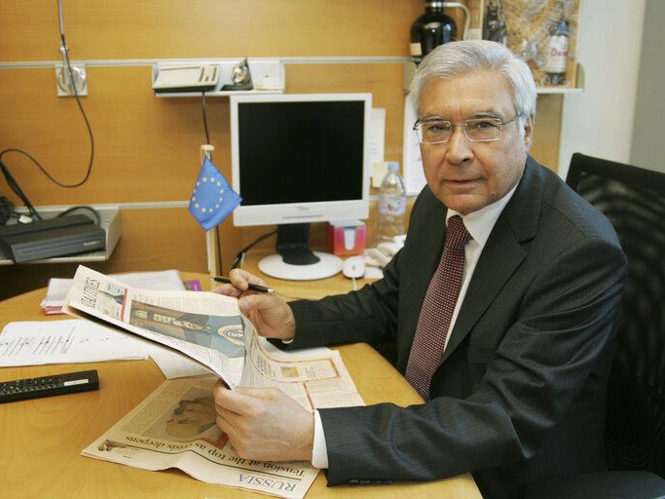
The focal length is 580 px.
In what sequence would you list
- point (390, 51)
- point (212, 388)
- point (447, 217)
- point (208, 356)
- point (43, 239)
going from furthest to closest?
point (390, 51) > point (43, 239) > point (447, 217) > point (212, 388) > point (208, 356)

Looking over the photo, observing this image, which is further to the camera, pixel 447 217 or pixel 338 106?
pixel 338 106

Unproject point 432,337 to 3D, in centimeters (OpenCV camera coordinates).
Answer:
(21, 18, 121)

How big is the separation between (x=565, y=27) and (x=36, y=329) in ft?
6.54

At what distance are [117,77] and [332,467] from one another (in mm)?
1703

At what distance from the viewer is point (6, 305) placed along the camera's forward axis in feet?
4.93

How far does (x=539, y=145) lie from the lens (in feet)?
7.78

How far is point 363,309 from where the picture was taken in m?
1.38

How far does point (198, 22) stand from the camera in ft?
6.69

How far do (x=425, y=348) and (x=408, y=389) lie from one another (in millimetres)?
122

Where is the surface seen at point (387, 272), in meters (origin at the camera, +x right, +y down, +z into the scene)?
(0.14, 0.06, 1.45)

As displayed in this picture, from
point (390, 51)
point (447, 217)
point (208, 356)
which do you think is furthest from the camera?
point (390, 51)

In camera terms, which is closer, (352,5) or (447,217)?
(447,217)

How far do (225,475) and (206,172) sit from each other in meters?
0.93

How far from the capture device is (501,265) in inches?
42.7

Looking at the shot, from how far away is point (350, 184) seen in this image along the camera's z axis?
196 centimetres

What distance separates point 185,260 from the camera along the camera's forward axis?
2261 millimetres

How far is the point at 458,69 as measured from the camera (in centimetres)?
108

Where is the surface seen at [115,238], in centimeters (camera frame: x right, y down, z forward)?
(-78, -4, 207)

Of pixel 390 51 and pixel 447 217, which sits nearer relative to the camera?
pixel 447 217

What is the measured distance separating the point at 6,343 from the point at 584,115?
2255 mm

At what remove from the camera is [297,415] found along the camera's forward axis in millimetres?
878

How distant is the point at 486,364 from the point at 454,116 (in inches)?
18.2
